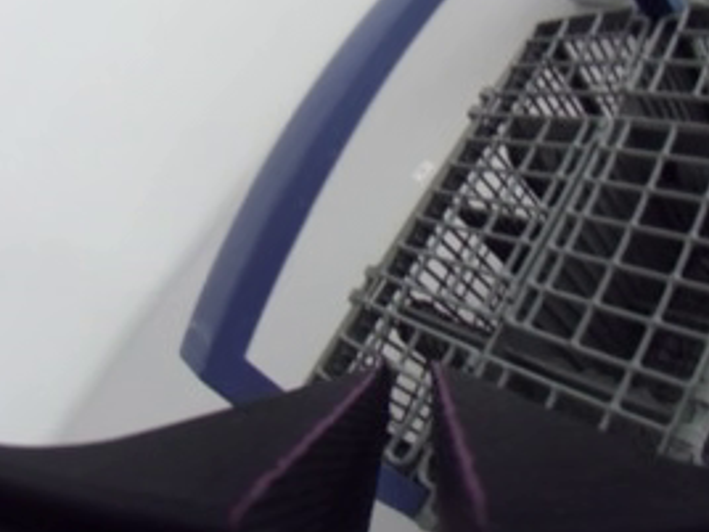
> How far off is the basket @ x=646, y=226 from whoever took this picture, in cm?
17.4 centimeters
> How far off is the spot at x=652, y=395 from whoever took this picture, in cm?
14.7 centimeters
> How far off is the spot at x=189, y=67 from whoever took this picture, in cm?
63.2 centimeters
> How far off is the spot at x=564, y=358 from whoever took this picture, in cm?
17.6 centimeters
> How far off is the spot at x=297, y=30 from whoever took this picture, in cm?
66.8 centimeters
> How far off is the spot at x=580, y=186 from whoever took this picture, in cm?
19.4 centimeters
